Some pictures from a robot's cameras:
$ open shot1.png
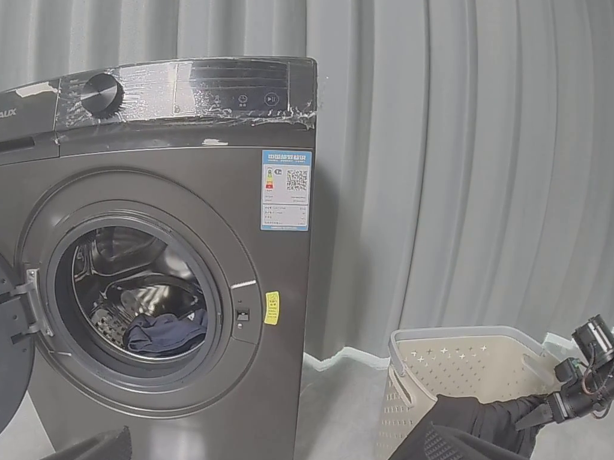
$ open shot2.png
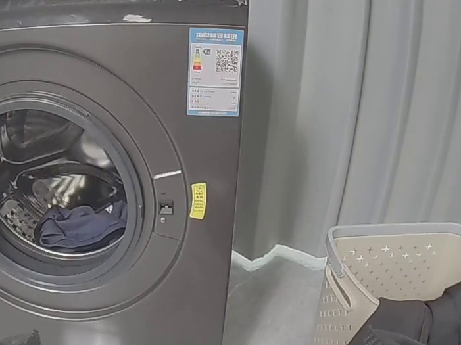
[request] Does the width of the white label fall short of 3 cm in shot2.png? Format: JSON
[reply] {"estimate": false}
